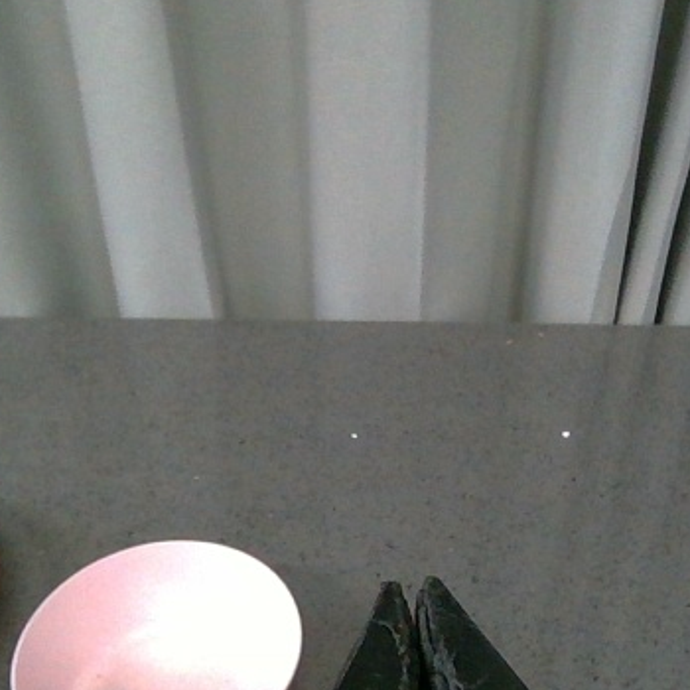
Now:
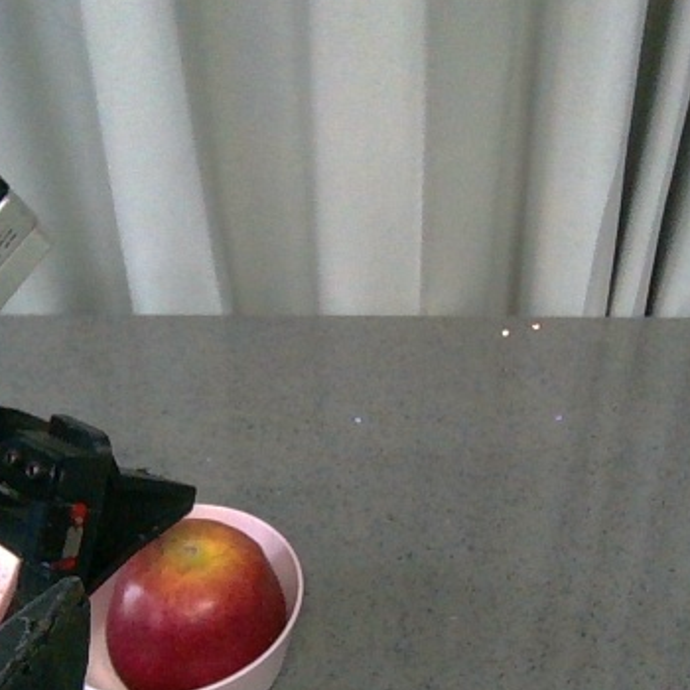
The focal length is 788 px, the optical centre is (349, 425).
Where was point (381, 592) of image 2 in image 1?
hidden
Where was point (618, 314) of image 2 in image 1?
[627, 321]
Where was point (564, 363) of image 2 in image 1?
[571, 374]
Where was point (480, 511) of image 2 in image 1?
[483, 537]
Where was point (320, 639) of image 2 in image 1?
[313, 682]
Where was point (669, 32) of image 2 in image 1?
[687, 27]
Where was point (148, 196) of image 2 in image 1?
[136, 194]
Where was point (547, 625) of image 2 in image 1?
[556, 668]
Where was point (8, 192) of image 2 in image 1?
moved
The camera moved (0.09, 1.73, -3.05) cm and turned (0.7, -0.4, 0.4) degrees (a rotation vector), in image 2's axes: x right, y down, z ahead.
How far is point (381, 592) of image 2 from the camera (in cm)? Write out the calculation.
Match in image 1: hidden, so can't triangulate
Depth ≈ 43.2 cm
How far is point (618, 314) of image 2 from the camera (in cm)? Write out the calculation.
Match in image 1: (627, 321)
Lens distortion: small
Without the rotation = (627, 321) rotated by (-0.7, 0.4, -0.4) degrees = (632, 329)
Disparity in y = 329 − 314 = 15 px
Pixels from centre = 329 − 425 = -96 px
Depth = (focal length × move down − pixels from centre × move ahead) / disparity = (788 × 1.73 − (-96) × (-3.05)) / 15 = (1363.24 − 292.8) / 15 = 1070.44 / 15 = 71.4 cm
